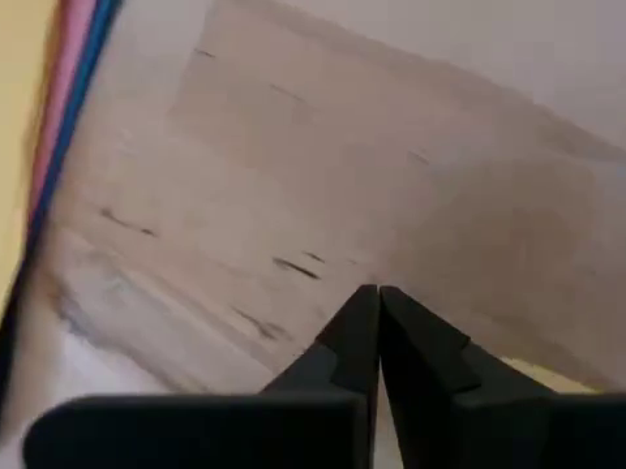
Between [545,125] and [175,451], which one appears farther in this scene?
[545,125]

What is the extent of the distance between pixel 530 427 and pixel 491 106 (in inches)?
3.75

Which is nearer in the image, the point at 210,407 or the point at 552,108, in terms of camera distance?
the point at 210,407

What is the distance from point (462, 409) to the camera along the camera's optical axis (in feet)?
0.179

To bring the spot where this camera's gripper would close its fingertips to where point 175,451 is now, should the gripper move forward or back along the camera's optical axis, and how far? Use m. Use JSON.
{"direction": "back", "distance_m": 0.072}

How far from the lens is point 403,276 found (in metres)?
0.126

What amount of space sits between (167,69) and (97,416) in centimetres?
14.7

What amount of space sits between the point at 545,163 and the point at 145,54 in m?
0.142

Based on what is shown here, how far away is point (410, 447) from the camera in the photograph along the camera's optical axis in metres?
0.079

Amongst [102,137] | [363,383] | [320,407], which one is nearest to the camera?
[320,407]

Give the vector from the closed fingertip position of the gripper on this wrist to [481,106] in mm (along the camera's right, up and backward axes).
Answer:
(28, 55, -6)

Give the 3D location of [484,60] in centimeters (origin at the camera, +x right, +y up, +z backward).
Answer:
(4.7, 4.8, -11.3)

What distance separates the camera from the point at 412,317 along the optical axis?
8.3 cm

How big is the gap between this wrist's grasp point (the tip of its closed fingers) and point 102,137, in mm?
133

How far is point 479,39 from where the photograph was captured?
4.44 inches

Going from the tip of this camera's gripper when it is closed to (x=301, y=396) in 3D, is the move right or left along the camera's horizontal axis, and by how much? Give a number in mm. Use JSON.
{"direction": "left", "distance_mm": 20}

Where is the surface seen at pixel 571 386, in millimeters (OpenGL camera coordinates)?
(71, -41, -109)

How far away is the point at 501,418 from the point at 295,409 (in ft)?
0.084

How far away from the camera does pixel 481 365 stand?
62mm

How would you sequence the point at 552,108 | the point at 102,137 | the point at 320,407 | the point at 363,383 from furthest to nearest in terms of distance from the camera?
1. the point at 102,137
2. the point at 552,108
3. the point at 363,383
4. the point at 320,407

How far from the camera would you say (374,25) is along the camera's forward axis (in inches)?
4.91

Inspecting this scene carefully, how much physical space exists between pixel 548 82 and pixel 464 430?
0.309ft

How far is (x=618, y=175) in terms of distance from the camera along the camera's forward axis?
10.1 cm

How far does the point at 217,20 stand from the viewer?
0.146m

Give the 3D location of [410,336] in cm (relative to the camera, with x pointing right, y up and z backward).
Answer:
(1.8, -1.9, -7.6)

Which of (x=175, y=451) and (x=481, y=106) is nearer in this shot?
(x=175, y=451)
